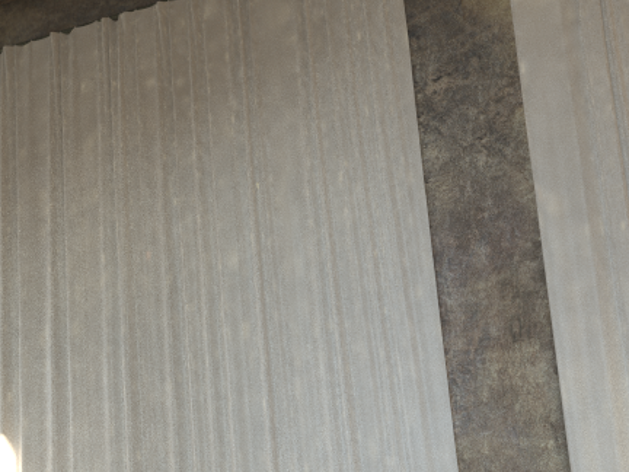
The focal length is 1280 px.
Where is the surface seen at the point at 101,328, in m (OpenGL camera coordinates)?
(-2.03, -0.88, -12.09)

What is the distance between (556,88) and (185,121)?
3.54 m

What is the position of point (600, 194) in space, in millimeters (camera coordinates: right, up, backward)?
(2398, 330, -11035)

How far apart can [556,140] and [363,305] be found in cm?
216

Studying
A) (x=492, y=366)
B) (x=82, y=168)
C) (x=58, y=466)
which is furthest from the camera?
(x=82, y=168)

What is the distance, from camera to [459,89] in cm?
1195

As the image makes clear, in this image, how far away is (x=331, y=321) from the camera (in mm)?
11349

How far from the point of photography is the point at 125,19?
13257mm

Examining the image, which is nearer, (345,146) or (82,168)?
(345,146)

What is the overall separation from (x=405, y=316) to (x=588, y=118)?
7.54ft

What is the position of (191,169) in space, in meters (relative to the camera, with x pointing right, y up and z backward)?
(-1.18, 0.62, -12.39)

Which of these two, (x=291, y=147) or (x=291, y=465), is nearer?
(x=291, y=465)

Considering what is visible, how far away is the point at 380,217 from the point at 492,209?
98 cm

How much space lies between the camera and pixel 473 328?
11.1m

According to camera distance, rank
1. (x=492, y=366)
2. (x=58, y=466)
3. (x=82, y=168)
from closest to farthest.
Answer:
(x=492, y=366) < (x=58, y=466) < (x=82, y=168)

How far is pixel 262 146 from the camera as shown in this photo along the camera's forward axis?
40.0ft

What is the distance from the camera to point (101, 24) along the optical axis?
44.0ft

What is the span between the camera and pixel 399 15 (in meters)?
12.3

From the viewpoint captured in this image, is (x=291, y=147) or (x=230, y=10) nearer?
(x=291, y=147)

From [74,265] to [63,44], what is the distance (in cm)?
251

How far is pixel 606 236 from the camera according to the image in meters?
10.9

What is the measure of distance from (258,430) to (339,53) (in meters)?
3.65

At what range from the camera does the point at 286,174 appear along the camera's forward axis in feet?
39.4
